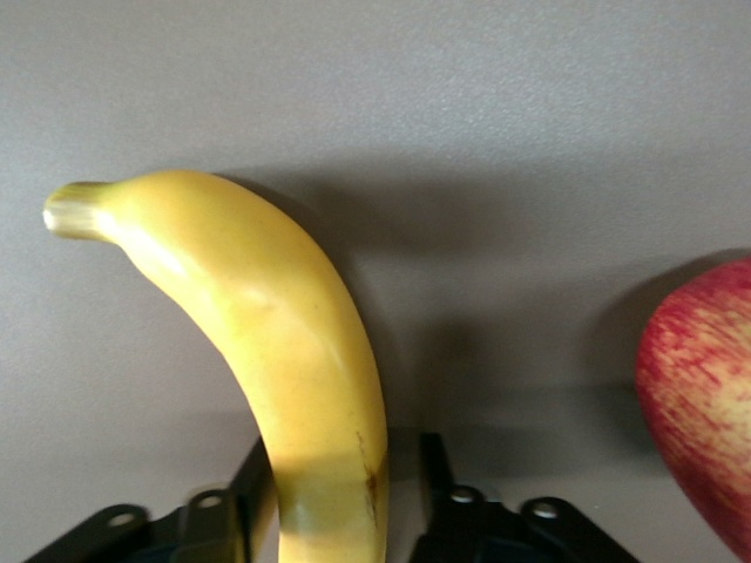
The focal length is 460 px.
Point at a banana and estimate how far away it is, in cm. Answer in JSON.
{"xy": [232, 260], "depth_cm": 11.6}
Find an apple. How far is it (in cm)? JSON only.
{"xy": [695, 346], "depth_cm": 10.4}
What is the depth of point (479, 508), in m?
0.111
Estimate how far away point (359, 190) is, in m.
0.138
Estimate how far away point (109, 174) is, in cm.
14.6
